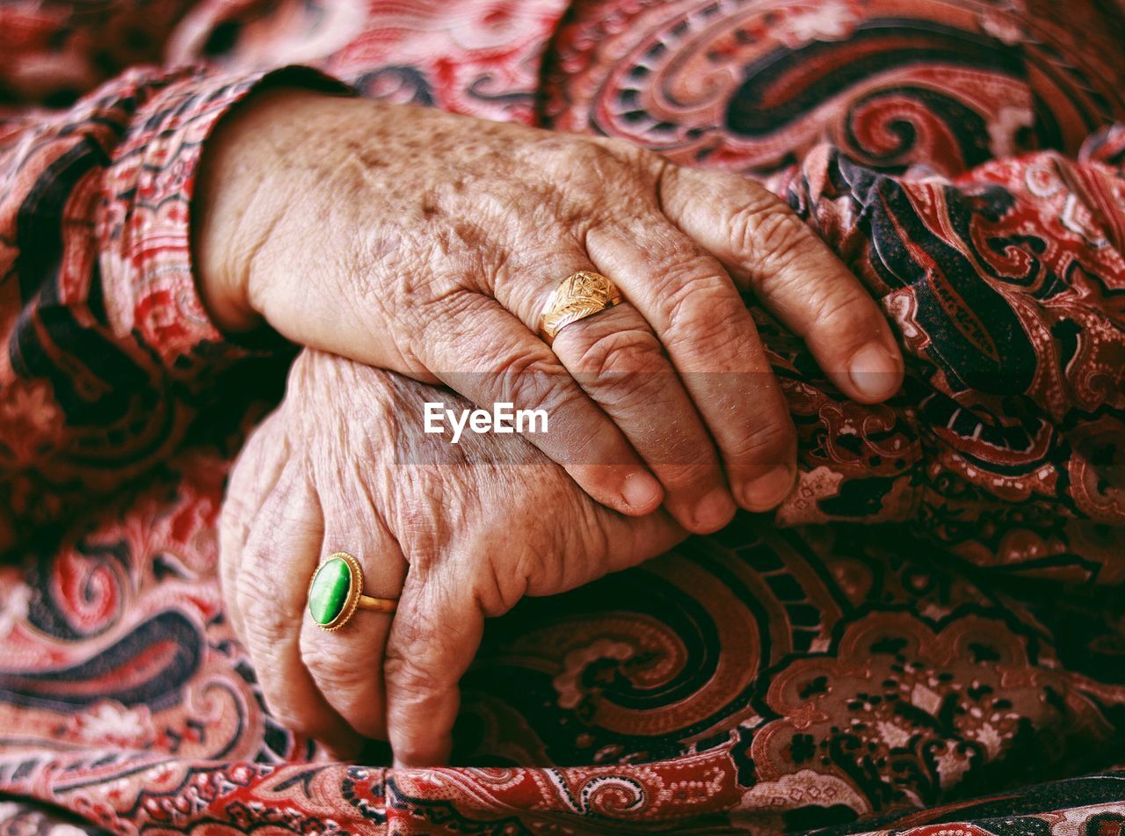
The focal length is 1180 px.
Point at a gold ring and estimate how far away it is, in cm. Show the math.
Position in the image: (341, 592)
Endpoints: (308, 582), (393, 611)
Span in the image = √((393 − 308)² + (611 − 582)²) = 90 px
True span ≈ 2.0 cm
Depth = focal length × true span ÷ span in the image = 1180 × 2.0 ÷ 90 = 26.2 cm
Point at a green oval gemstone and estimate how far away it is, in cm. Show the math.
Position in the image: (330, 591)
Endpoints: (320, 623), (338, 557)
Span in the image = √((338 − 320)² + (623 − 557)²) = 68 px
True span ≈ 1.6 cm
Depth = focal length × true span ÷ span in the image = 1180 × 1.6 ÷ 68 = 27.8 cm
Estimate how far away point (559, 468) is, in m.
0.265
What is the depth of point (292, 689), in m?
0.287
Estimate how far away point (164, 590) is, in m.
0.340
